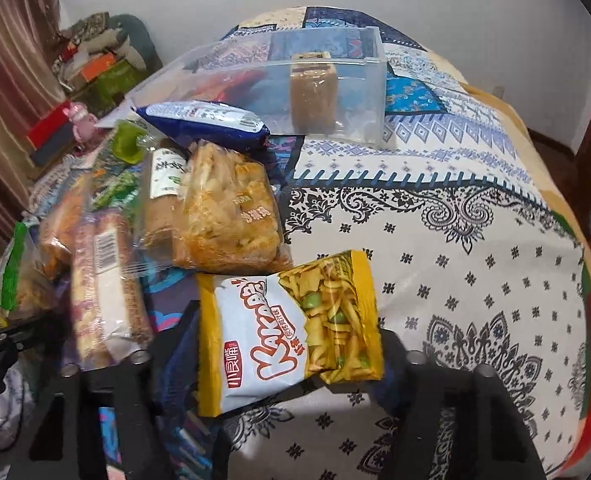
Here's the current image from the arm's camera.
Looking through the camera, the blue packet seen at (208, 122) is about 5.8 in away.
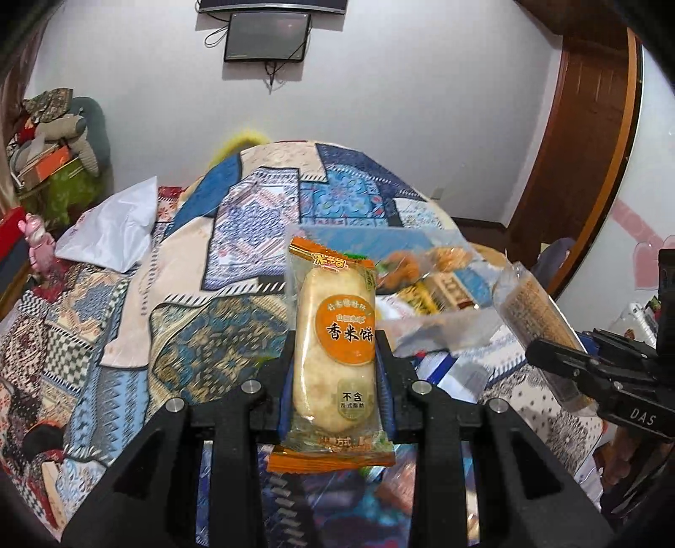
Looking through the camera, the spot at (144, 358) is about 9.5 in away.
